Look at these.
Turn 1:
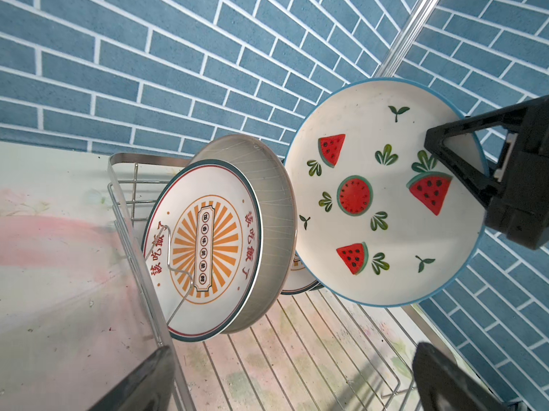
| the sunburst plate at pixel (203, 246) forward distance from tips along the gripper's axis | 170 millimetres |
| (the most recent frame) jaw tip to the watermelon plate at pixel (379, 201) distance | 180 millimetres |
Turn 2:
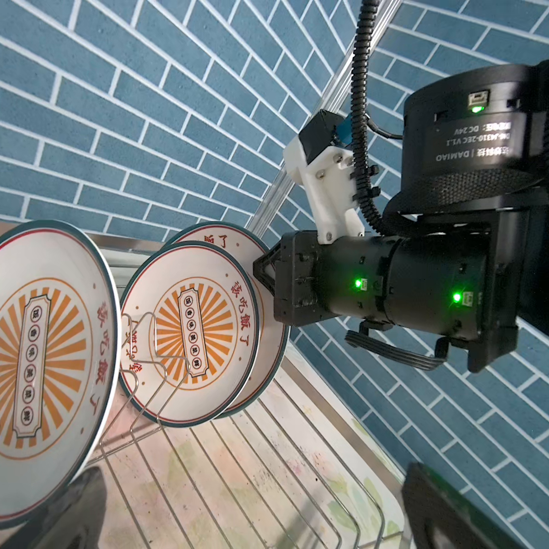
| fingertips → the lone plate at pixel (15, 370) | 211 millimetres |
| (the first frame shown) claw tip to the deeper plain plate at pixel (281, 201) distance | 151 millimetres |
